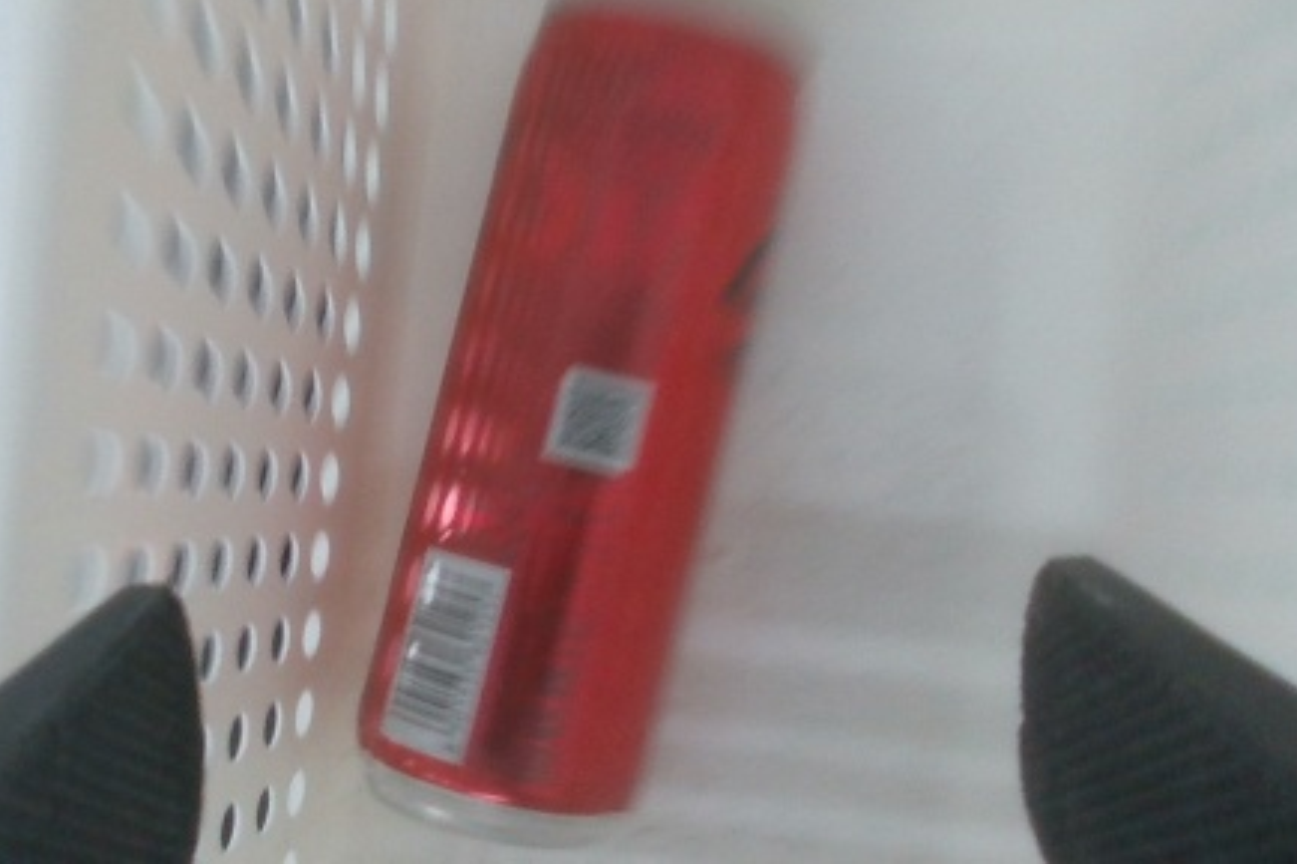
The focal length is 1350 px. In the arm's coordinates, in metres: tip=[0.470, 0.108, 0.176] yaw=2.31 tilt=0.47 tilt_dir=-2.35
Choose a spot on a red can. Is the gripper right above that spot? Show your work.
Red can: at (569, 464)
Spot straight below the gripper: (614, 578)
Offset right in the image ≈ -0.007 m
Offset up in the image ≈ 0.019 m
Image right, in the arm's axes = (cos(yaw), sin(yaw)) = (cos(2.31), sin(2.31)) = (-0.674, 0.739)
Image up, in the arm's axes = (-sin(yaw), cos(yaw)) = (-0.739, -0.674)
Move = offset right × image right + offset up × image up = -0.007 × (-0.674, 0.739) + 0.019 × (-0.739, -0.674) = (-0.009, -0.018) m
Target = tip + move = (0.470, 0.108) + (-0.009, -0.018) = (0.461, 0.090) m
Distance to move = √((-0.009)² + (-0.018)²) = 0.02012 m
Lined up (within 0.02 m)? 0.02012 ≥ 0.02, so no
